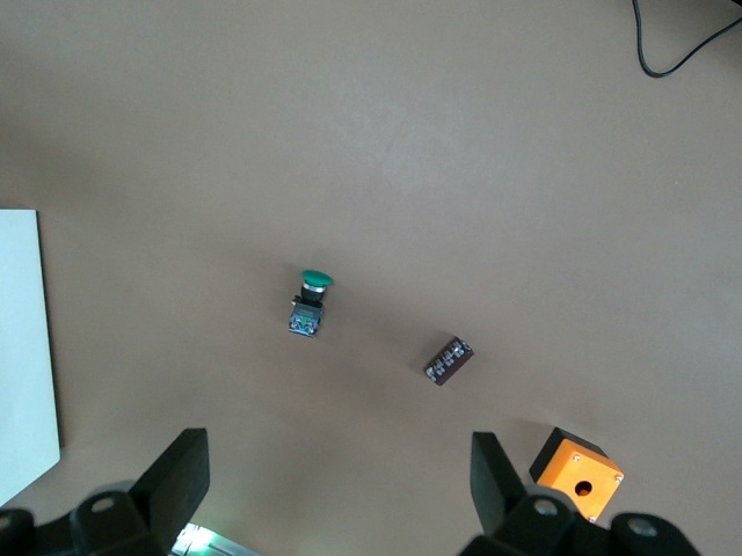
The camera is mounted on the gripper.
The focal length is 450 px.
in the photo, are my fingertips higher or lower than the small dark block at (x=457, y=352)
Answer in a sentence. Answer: The fingertips are lower in the photo.
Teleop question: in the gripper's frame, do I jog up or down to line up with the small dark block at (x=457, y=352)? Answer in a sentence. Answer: For pointing at the small dark block at (x=457, y=352), the required vertical shift in the end effector's frame is down.
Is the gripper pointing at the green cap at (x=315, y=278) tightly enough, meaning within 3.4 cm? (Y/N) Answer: N
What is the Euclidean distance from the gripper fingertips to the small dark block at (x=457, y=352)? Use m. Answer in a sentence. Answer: The separation between the fingertips and the small dark block at (x=457, y=352) measures 0.414 m.
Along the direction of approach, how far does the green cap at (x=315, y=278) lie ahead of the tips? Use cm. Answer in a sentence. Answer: The remaining forward travel before the fingers are even with the green cap at (x=315, y=278) is 39.3 cm.
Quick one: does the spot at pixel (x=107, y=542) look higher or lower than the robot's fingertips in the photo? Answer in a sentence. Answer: The spot at pixel (x=107, y=542) is lower in the photo.
